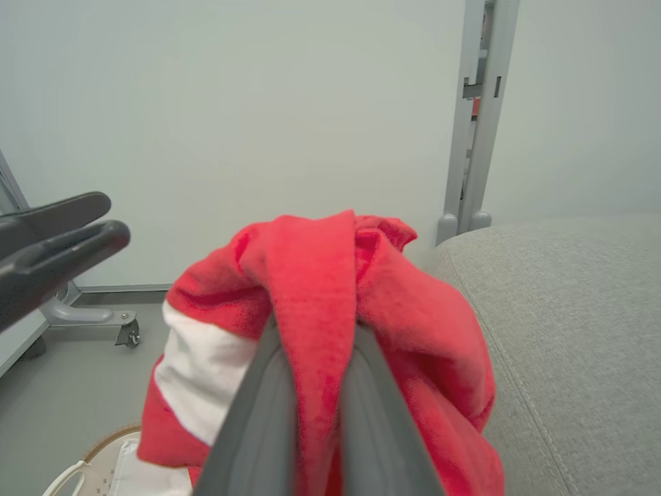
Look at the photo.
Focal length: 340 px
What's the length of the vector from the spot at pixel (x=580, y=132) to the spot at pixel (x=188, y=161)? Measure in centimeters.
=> 78.6
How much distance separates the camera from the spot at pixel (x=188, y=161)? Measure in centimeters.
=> 72.9
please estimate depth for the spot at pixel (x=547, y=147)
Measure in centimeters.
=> 70.4
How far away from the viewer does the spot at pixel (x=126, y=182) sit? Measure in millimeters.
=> 756
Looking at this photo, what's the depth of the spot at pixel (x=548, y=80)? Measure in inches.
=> 25.5
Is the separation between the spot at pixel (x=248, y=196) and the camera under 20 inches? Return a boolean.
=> False
